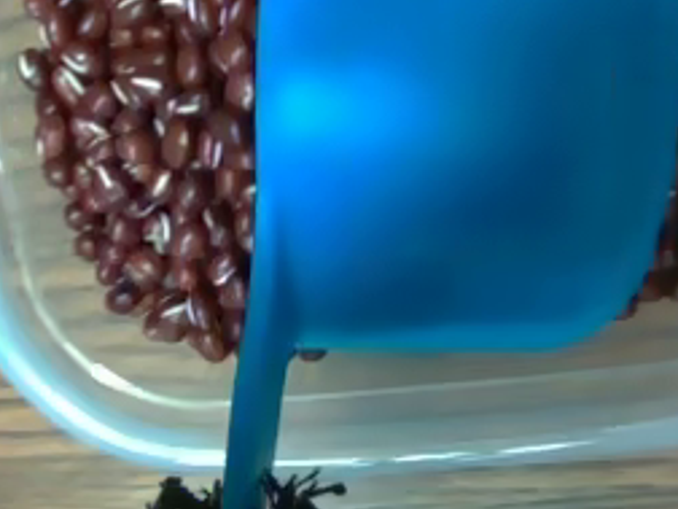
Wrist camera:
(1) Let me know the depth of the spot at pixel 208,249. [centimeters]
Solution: ~15.6 cm.
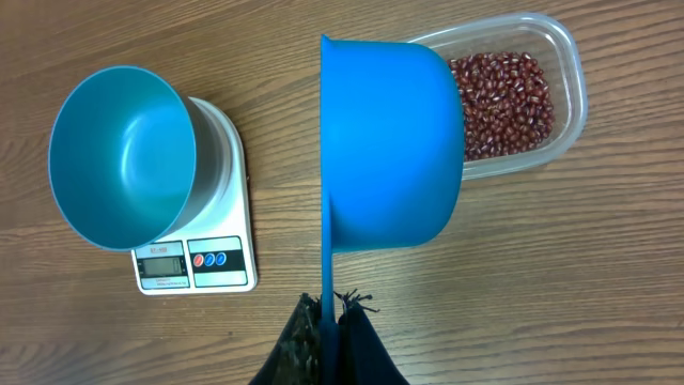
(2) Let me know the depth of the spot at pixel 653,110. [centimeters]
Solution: ~29.7 cm.
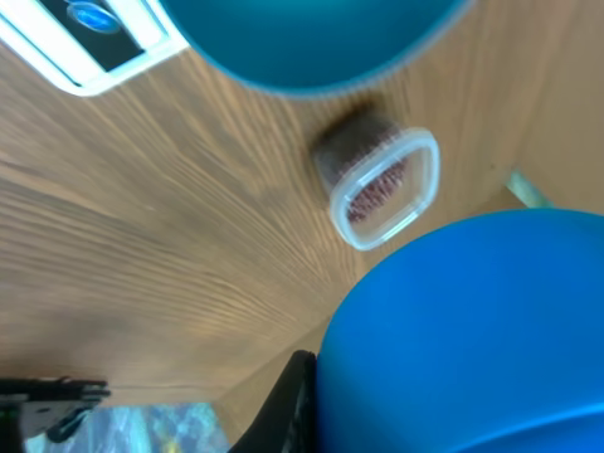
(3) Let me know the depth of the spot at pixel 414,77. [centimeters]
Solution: ~39.9 cm.
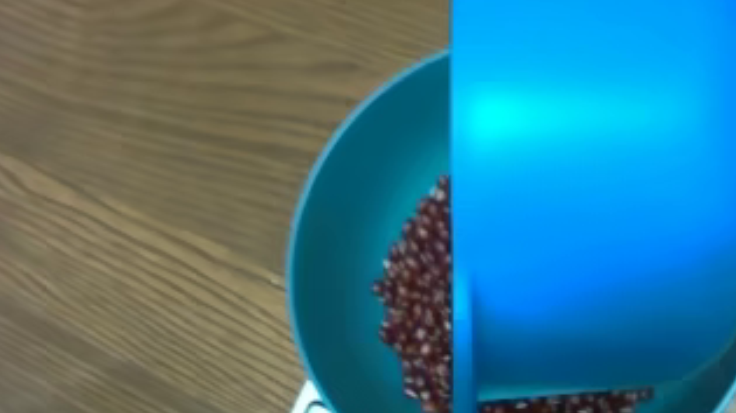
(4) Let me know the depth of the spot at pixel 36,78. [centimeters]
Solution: ~48.0 cm.
